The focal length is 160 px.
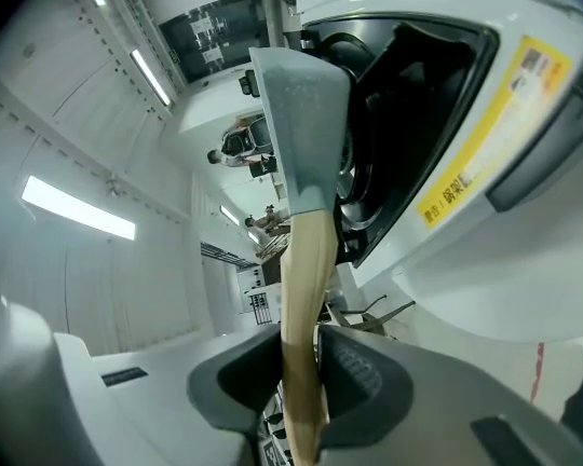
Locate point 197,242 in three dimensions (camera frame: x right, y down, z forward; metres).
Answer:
(-1.745, 0.147, 2.812)

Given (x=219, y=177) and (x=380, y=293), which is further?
(x=219, y=177)

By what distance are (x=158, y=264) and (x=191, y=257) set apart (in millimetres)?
646

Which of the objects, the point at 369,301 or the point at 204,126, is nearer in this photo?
the point at 369,301

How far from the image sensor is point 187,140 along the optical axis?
2.537 meters

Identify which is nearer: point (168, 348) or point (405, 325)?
point (405, 325)

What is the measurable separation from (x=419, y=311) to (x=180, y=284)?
10.362 feet

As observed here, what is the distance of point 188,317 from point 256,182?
3.317m

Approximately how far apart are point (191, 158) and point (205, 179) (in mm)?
696

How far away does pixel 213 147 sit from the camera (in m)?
2.841

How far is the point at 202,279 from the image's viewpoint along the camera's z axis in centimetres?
262.6

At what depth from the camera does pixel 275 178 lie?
373.1cm

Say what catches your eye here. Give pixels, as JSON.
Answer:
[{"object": "stove", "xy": [522, 221]}, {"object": "handle", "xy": [301, 288]}]

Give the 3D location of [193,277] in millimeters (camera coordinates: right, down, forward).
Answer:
(-1672, 732, 2510)

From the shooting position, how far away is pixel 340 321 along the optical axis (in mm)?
1043

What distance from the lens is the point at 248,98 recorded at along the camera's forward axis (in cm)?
244.2

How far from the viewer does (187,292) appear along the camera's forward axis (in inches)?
95.52

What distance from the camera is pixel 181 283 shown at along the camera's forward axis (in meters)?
2.384
